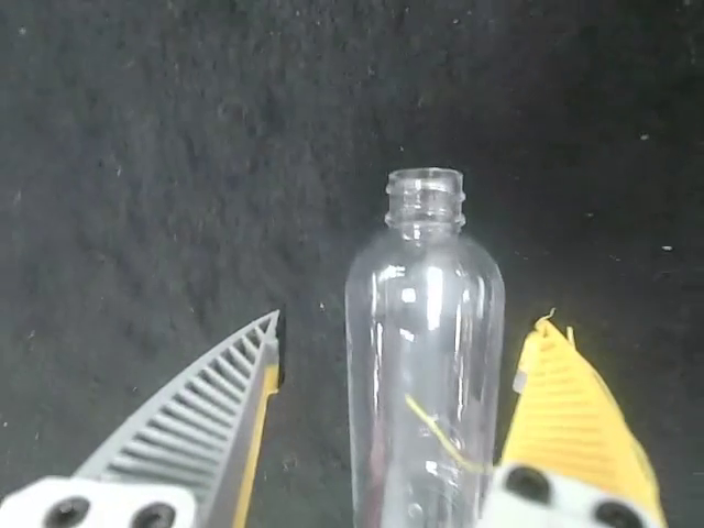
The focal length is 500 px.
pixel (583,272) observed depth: 145 mm
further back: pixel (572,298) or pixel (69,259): pixel (69,259)
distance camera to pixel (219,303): 168 mm
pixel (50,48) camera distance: 157 mm
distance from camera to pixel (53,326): 184 mm
